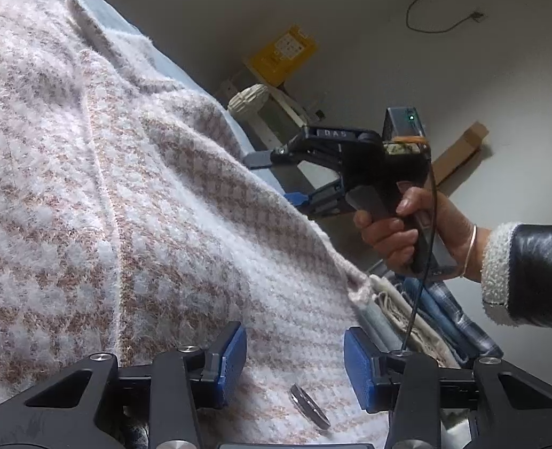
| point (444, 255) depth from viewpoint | 14.7 inches. |
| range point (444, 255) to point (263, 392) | 11.4 inches. |
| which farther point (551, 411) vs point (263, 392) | Point (263, 392). |
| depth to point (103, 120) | 7.0 inches. |
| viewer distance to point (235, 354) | 4.8 inches. |
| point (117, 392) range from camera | 3.3 inches. |
